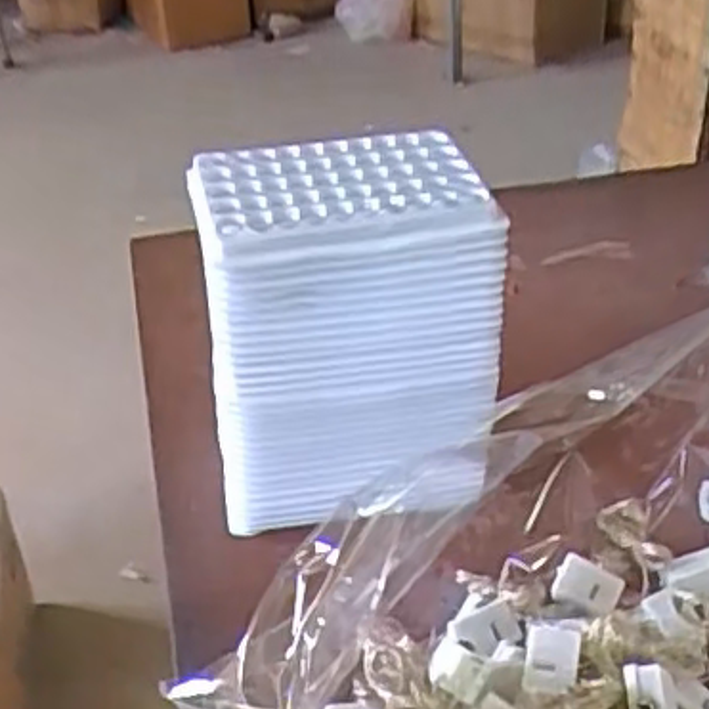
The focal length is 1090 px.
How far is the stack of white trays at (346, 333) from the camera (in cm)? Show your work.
Edges: (318, 139), (315, 524)
Actual size ≈ 18.6 cm
Size in the image = √((318 − 315)² + (524 − 139)²) = 385 px
Depth = focal length × actual size / size in the image = 1090 × 18.6 / 385 = 52.7 cm
